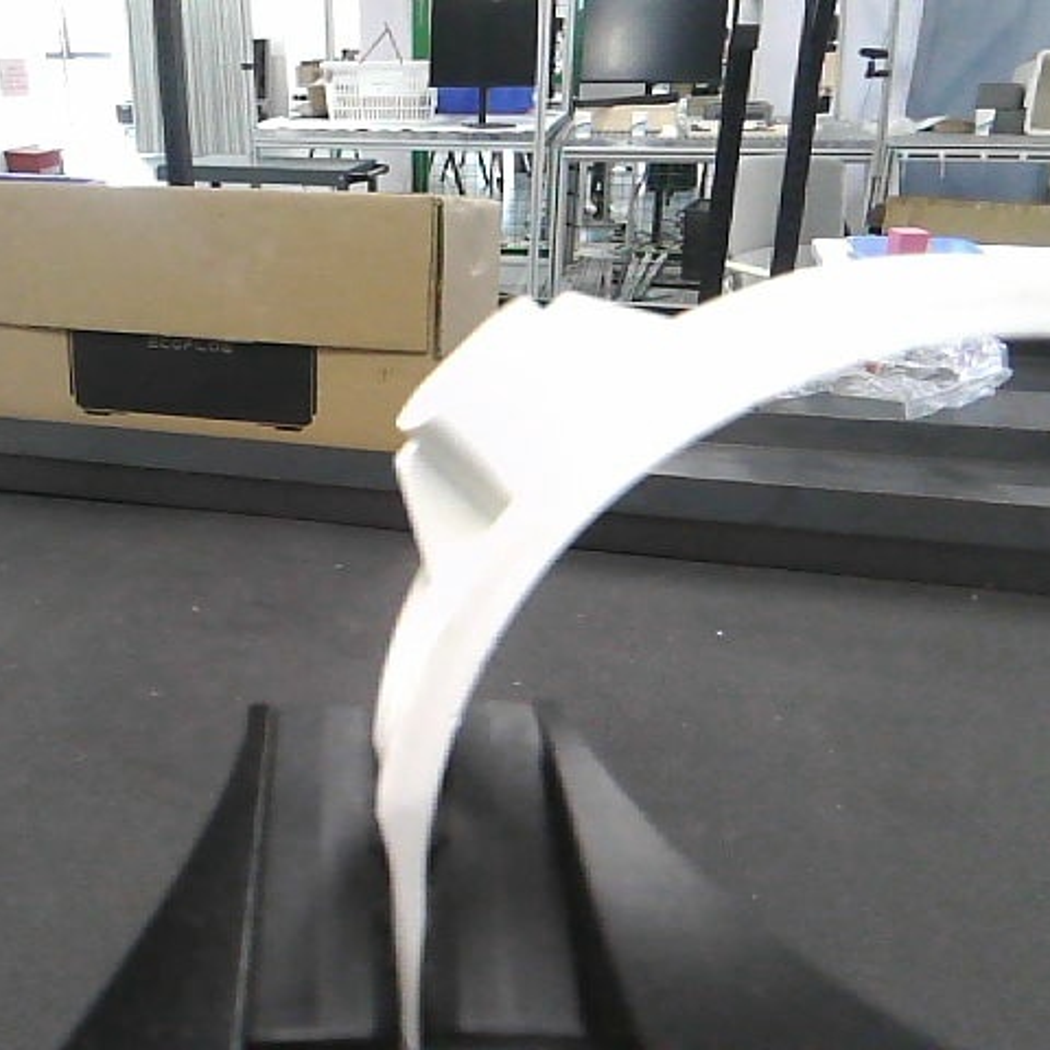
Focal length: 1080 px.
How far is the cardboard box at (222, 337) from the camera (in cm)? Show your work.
Real size ≈ 21.5 cm
Opposite edges: (219, 433), (227, 190)
Size in the image = √((227 - 219)² + (433 - 190)²) = 243 px
Distance = focal length × real size / size in the image = 1080 × 21.5 / 243 = 95.6 cm
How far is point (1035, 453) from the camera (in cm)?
102.1
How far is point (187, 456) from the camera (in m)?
0.978
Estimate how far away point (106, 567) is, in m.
0.908
